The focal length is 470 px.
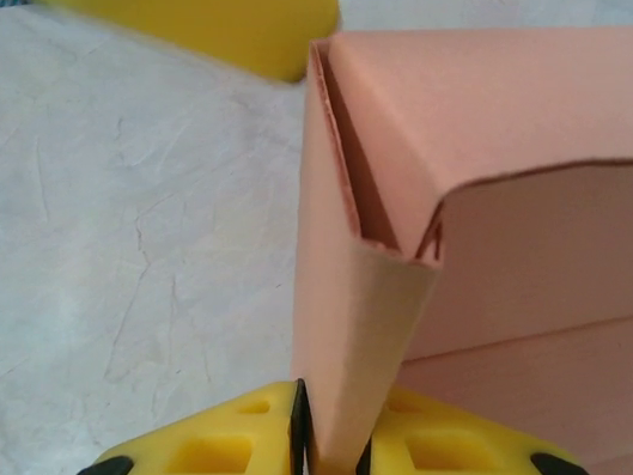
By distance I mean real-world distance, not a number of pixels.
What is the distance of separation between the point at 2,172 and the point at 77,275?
11.2 cm

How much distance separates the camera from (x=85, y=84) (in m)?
0.362

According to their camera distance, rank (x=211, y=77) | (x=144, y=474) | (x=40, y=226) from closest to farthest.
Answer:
(x=144, y=474) < (x=40, y=226) < (x=211, y=77)

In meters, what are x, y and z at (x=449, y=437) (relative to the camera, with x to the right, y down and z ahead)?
(0.020, 0.029, 0.069)

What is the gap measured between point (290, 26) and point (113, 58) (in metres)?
0.376

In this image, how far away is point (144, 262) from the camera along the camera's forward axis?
0.794 feet

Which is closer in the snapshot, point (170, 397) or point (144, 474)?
point (144, 474)

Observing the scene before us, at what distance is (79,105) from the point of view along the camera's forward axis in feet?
1.120

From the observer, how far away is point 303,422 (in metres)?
0.084

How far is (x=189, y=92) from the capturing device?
0.346 metres

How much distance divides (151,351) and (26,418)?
53 millimetres

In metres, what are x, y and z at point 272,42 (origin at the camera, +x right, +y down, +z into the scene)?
(-0.007, -0.029, 0.069)

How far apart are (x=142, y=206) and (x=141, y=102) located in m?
0.111

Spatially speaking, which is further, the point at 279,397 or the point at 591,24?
the point at 591,24

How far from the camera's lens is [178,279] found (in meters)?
0.234

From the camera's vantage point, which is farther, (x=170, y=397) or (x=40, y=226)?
(x=40, y=226)

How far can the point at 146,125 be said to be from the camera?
0.322 m

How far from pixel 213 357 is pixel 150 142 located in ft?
0.546

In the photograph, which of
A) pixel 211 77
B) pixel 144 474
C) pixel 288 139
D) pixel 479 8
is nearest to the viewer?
pixel 144 474

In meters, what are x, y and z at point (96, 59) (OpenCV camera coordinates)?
(-0.183, -0.148, 0.387)

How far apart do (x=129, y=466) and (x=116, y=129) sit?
300mm

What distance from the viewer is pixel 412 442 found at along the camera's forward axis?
6.8cm

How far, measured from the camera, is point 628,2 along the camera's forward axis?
41.4cm
